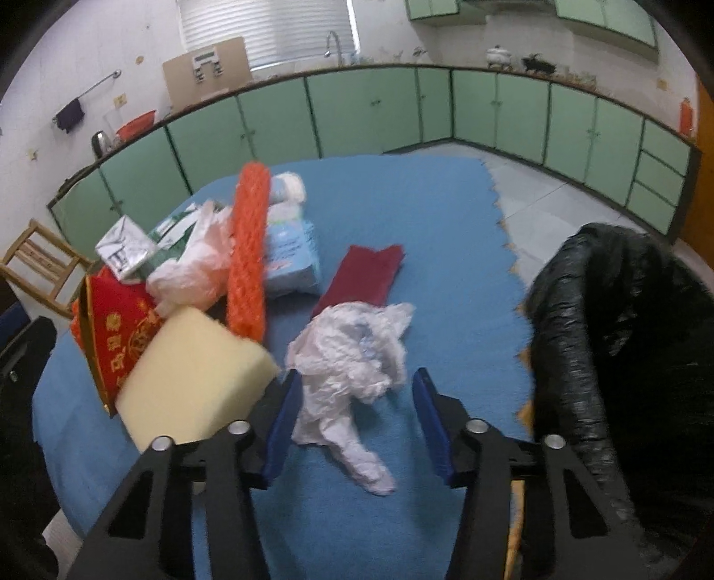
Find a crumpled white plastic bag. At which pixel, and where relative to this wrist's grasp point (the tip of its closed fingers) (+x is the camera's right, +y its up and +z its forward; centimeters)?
[352,357], offset (-0.4, 1.2, -0.9)

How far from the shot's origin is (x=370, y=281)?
0.637ft

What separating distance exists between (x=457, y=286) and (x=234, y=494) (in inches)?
7.14

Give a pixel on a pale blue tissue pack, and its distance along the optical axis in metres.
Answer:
(292, 257), 0.192 metres

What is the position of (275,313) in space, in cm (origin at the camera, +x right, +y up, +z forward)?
(-6.1, -0.8, 19.7)

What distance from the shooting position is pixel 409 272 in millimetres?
206

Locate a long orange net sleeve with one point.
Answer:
[250,250]

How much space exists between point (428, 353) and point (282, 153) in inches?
69.13

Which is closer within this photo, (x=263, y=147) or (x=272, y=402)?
(x=272, y=402)

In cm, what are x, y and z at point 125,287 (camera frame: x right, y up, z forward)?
(-14.4, 1.0, 12.3)

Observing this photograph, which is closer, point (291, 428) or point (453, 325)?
point (291, 428)

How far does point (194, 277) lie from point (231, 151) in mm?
1611

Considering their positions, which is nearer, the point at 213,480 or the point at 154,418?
the point at 213,480

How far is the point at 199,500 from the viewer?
103 millimetres

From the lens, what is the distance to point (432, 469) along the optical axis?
110 mm

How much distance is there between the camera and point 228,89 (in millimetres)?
1193

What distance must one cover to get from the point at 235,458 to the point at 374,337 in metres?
0.081

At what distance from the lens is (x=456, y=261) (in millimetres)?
207

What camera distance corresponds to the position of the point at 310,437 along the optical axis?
12.4 cm

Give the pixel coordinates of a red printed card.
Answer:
(120, 330)

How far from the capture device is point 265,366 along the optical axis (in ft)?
0.408

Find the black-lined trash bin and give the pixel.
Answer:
(624,357)

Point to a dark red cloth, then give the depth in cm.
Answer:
[366, 277], 19.8 cm
